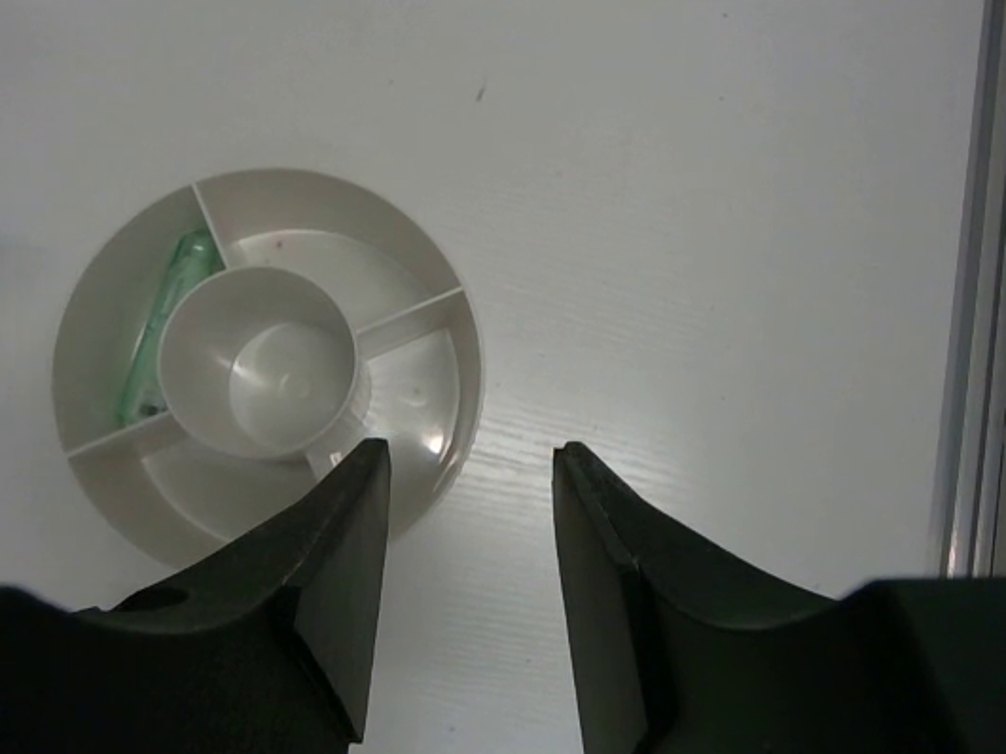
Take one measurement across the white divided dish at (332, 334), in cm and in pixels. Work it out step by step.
Actual size ~ 14.6 cm
Opposite edges: (54, 394), (477, 327)
Size in the image = sqrt((477 - 54)**2 + (394 - 327)**2) = 428 px
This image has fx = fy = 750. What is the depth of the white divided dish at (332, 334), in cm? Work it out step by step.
Depth = focal length * actual size / size in the image = 750 * 14.6 / 428 = 25.6 cm
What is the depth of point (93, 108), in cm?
35.6
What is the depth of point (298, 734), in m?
0.071
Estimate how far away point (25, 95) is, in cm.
35.3
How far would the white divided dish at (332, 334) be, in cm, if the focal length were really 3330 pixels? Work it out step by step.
Depth = focal length * actual size / size in the image = 3330 * 14.6 / 428 = 113.6 cm
